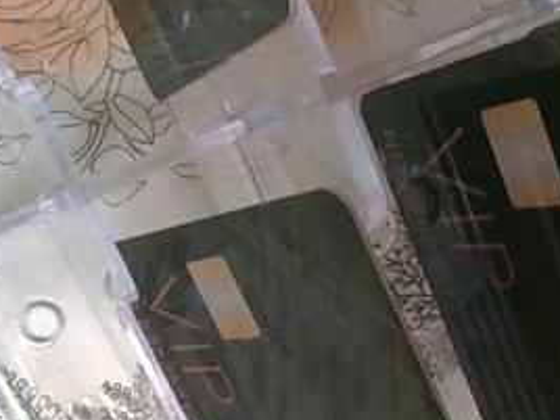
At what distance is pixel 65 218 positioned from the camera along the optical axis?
14.2cm

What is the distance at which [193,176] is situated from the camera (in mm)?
146

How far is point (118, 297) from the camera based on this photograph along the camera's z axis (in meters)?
0.14

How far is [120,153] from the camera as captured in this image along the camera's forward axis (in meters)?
0.14

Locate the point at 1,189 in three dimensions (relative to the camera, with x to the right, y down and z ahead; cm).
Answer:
(-4.6, -0.3, 14.0)

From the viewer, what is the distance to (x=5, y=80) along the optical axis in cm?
13.9

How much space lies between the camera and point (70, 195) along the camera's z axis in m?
0.14

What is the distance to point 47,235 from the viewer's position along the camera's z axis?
14.2cm

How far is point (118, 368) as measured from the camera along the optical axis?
0.14 m

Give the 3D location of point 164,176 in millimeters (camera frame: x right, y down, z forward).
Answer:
(-20, -5, 145)
